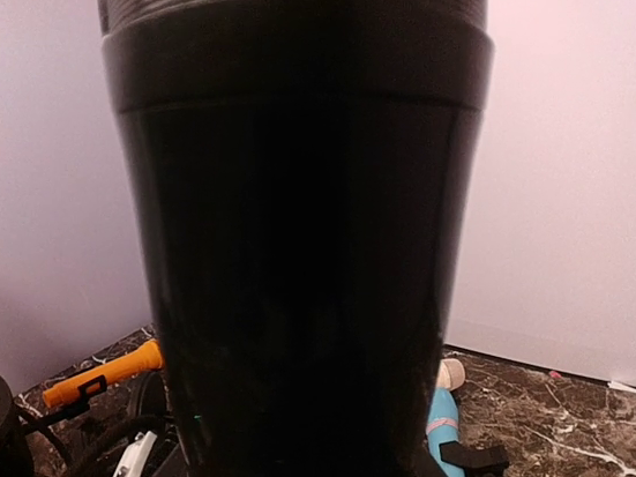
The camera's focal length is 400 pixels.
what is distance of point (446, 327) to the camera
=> Around 60.8 centimeters
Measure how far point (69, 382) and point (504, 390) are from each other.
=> Around 60.2 centimeters
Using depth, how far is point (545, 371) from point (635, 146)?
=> Around 33.8 centimeters
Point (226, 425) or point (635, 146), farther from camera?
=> Point (635, 146)
